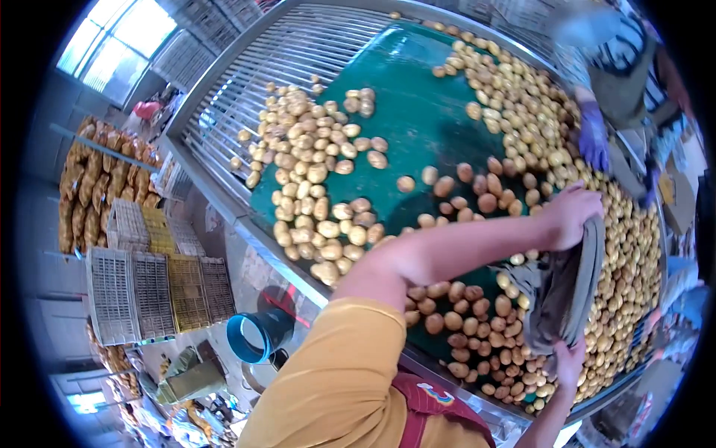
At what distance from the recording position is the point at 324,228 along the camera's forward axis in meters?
0.527

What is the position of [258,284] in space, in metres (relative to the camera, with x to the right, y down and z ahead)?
(-0.729, 0.382, 1.412)

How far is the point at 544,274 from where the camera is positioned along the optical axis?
15.98 inches

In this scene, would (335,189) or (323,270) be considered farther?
(335,189)

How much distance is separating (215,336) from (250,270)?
2.712ft

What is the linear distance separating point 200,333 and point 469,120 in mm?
2509

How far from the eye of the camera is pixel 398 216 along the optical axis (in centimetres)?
53.1

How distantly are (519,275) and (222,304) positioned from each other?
179.5cm

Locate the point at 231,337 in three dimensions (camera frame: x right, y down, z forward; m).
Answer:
(-0.803, 0.656, 1.089)

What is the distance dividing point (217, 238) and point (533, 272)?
2.103 meters

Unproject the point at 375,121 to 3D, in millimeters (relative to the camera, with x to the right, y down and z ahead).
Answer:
(28, -285, 564)

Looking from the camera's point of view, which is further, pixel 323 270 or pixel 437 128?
pixel 437 128

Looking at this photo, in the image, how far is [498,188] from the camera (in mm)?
469

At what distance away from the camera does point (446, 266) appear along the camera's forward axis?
0.275 meters

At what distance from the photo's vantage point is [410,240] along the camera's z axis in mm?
278

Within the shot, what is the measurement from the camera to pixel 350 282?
0.269 m

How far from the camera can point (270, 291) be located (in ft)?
4.617

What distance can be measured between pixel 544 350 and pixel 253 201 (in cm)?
80.7

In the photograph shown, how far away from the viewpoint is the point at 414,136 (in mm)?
547

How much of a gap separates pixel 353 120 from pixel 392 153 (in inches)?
5.78
